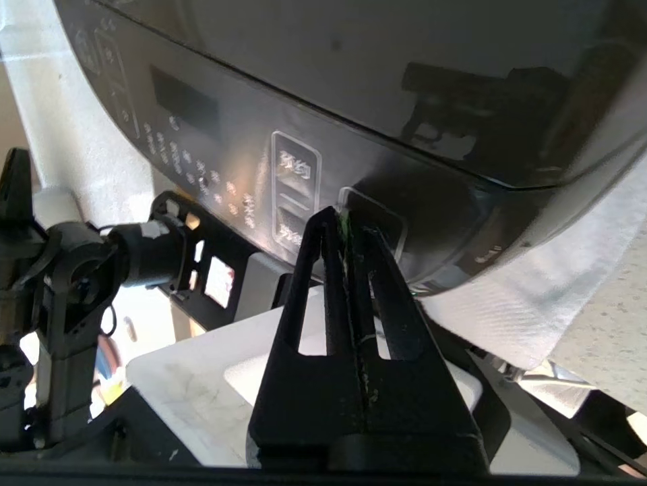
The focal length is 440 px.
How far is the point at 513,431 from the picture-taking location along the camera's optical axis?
0.33 m

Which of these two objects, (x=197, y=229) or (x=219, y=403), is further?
(x=197, y=229)

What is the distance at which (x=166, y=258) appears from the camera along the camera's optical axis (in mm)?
525

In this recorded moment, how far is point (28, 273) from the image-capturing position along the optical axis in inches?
15.97

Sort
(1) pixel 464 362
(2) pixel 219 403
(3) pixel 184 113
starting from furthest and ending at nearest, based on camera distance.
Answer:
(1) pixel 464 362 > (2) pixel 219 403 > (3) pixel 184 113

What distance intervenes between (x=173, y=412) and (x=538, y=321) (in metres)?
0.25

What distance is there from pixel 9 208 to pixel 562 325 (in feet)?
1.55

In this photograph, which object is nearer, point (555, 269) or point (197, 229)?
point (555, 269)

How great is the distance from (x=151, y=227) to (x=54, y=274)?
0.434 feet

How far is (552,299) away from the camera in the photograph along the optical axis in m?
0.30

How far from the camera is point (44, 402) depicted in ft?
1.59

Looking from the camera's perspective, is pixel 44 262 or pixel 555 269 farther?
pixel 44 262

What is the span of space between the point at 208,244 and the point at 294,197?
40.0 centimetres

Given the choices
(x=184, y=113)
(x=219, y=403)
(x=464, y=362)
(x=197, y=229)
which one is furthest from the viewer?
(x=197, y=229)

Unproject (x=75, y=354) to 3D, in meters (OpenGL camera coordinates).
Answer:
(-0.281, -0.126, -0.474)

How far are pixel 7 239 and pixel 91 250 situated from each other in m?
0.08

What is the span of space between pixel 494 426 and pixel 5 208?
463 mm

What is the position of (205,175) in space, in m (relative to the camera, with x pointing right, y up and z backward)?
(-0.048, 0.027, -0.173)

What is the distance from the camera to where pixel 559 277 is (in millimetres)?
290

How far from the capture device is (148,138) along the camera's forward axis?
19.3 cm

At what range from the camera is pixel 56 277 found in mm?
420

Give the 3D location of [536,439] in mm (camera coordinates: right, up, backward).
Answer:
(156, -144, -324)

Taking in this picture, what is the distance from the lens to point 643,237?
0.25m
